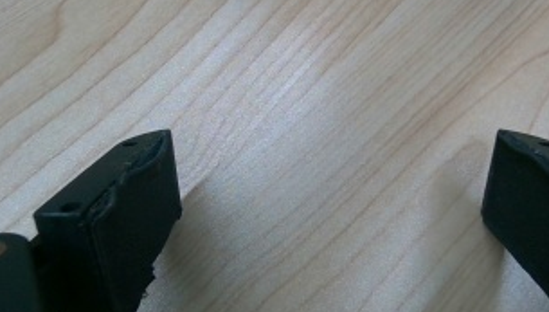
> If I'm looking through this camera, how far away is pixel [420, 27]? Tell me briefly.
About 12.5cm from the camera.
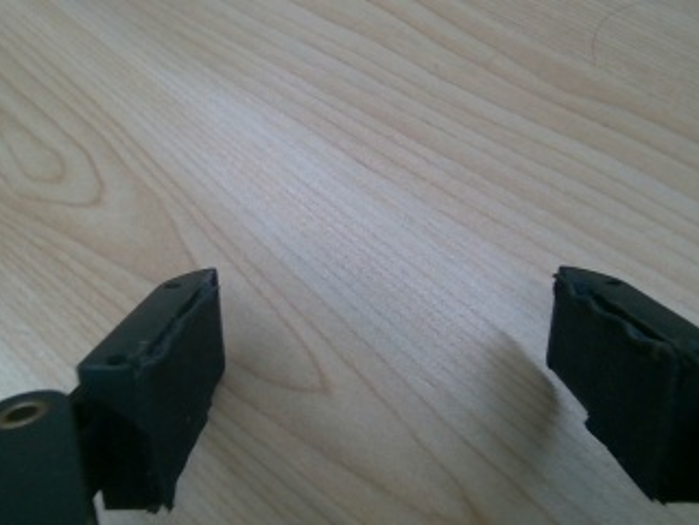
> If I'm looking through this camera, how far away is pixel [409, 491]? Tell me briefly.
About 9.7cm from the camera.
